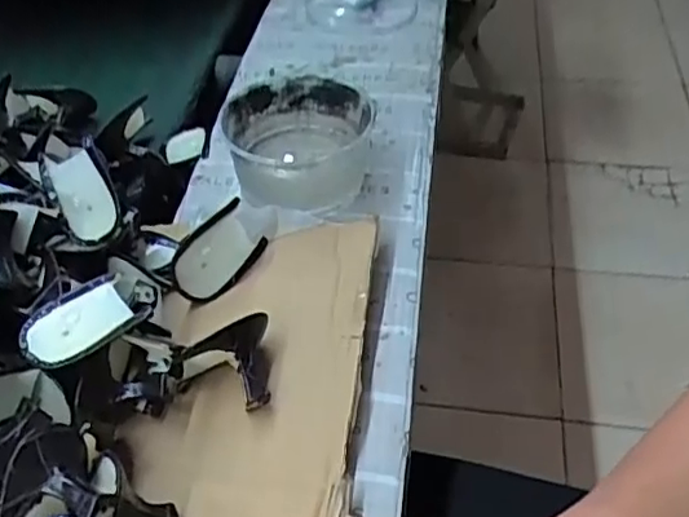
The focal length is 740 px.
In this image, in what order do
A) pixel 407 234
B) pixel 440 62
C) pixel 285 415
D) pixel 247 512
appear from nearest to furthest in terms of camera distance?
pixel 247 512 < pixel 285 415 < pixel 407 234 < pixel 440 62

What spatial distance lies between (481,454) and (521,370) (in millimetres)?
406

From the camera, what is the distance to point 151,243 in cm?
53.8

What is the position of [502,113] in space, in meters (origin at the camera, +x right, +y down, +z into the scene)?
(0.507, -0.468, 2.408)

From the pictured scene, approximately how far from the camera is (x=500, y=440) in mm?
1448

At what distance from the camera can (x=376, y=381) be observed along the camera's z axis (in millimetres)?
462

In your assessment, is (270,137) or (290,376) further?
(270,137)

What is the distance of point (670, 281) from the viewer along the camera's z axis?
69.87 inches

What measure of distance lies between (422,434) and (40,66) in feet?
3.12

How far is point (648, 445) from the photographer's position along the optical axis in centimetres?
34.0

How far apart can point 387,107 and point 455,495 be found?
1.125ft

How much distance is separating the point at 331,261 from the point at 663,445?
9.96 inches

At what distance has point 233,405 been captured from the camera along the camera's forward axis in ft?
1.44

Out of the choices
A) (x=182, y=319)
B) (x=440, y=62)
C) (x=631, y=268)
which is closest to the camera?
(x=182, y=319)

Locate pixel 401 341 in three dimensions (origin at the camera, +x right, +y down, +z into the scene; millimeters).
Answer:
(37, 55, 489)

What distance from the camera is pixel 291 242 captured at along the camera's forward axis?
21.18 inches

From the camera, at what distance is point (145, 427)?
1.427ft

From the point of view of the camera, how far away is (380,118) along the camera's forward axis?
67.1cm

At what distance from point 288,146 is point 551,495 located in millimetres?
335

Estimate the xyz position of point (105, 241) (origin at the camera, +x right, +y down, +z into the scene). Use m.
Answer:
(-0.158, -0.012, 0.483)

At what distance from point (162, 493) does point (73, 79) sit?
546 millimetres

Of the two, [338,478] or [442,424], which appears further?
[442,424]
